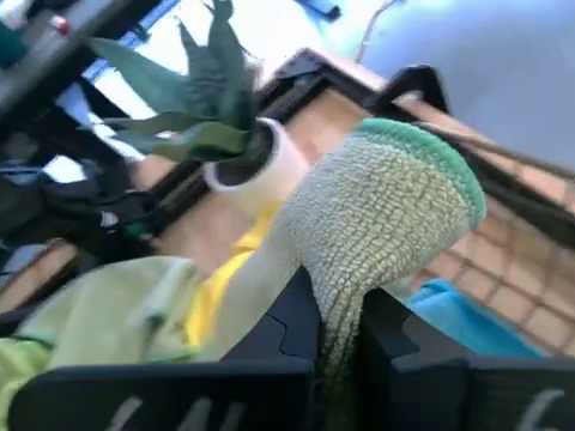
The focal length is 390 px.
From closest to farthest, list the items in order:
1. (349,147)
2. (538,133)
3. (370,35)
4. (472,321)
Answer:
(349,147) < (472,321) < (538,133) < (370,35)

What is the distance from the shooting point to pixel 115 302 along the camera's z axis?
0.45m

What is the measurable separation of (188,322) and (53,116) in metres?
0.60

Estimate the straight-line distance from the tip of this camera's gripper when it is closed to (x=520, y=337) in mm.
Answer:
240

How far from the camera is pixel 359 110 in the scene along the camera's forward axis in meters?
0.47

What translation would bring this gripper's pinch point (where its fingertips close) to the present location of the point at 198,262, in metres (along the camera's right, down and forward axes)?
(-0.119, 0.038, 0.360)

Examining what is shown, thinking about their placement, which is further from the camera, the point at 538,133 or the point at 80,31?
the point at 538,133

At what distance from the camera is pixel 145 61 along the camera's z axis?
365 millimetres

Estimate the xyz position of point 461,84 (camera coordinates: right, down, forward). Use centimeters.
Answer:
(69.0, -51.9, 151.9)

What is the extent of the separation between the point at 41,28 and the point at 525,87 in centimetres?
148.0

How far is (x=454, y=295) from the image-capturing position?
283mm

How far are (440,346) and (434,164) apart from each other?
44mm

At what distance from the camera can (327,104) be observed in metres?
0.50

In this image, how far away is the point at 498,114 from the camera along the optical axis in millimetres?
1367

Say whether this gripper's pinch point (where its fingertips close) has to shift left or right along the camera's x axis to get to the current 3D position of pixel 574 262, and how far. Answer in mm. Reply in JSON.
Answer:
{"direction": "right", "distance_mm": 203}

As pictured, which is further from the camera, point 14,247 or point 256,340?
point 14,247

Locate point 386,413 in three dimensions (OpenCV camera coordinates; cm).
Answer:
(1.6, 3.1, 6.1)

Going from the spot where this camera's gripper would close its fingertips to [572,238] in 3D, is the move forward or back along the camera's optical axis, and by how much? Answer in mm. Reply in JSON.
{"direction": "forward", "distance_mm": 179}

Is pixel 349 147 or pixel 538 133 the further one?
pixel 538 133

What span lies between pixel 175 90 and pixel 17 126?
0.58 meters

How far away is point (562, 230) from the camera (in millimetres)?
293

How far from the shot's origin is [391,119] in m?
0.42

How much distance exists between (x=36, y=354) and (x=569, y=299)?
539mm

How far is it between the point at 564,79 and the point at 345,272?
1620mm

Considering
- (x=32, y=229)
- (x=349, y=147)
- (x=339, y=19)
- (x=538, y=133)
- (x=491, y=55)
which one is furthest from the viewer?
(x=339, y=19)

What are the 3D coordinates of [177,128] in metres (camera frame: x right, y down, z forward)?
(-0.093, -0.074, 0.330)

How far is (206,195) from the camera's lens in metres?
0.53
